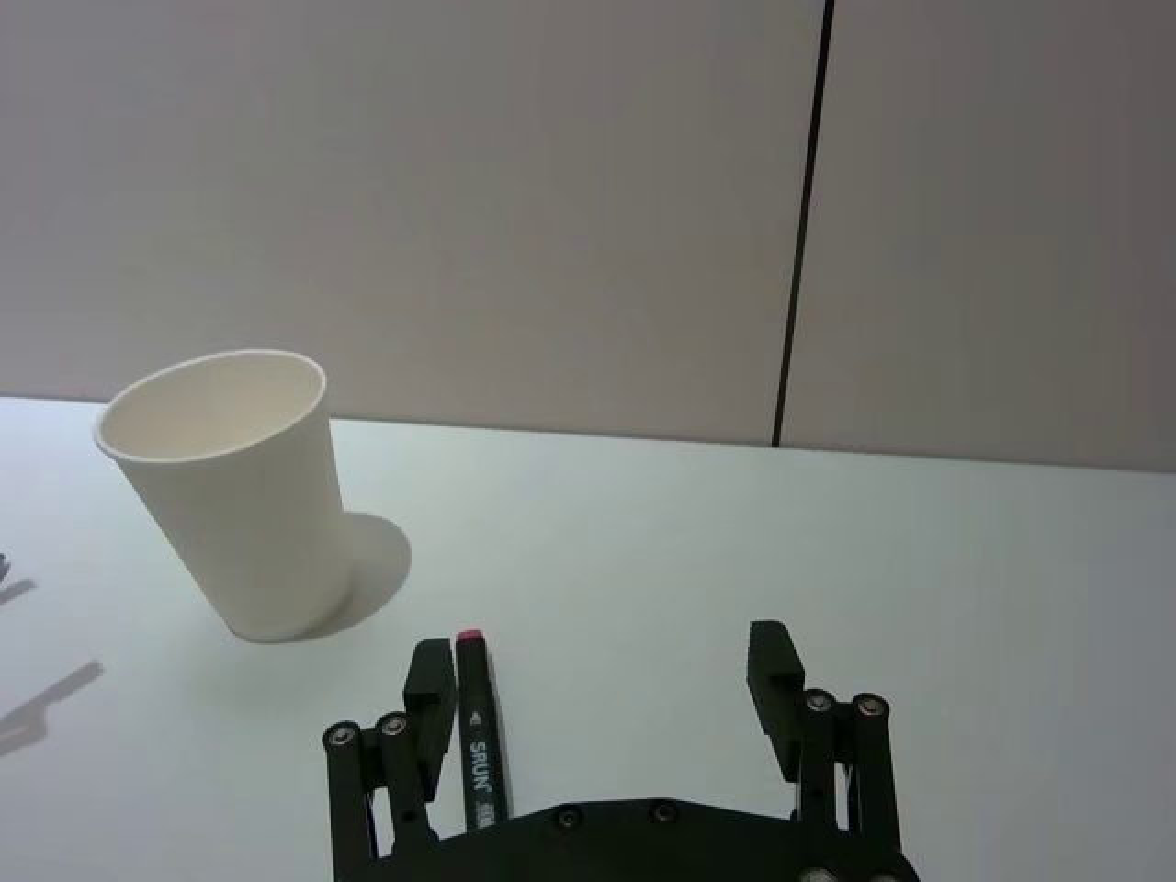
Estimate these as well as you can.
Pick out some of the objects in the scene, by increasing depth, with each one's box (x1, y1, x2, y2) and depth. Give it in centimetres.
black marker pen: [456, 630, 507, 831], 25.7 cm
white paper cup: [94, 349, 349, 641], 26.1 cm

